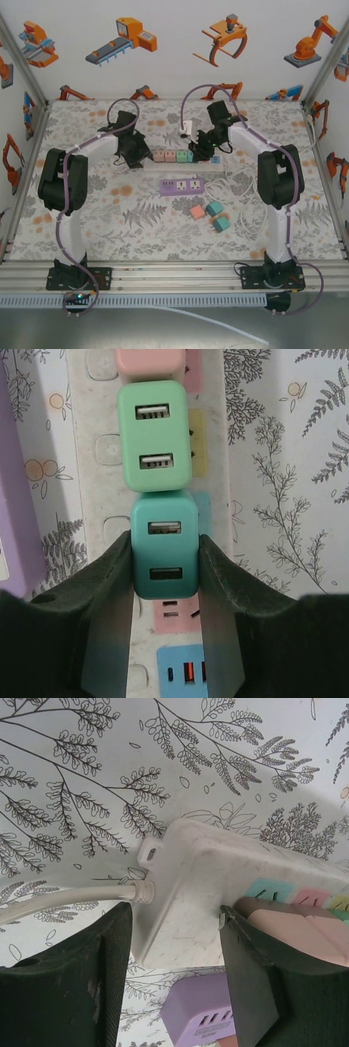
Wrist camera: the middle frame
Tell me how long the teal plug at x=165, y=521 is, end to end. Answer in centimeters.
4.0 cm
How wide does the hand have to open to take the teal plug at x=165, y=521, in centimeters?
2.5 cm
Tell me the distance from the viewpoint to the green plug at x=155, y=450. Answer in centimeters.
11.7 cm
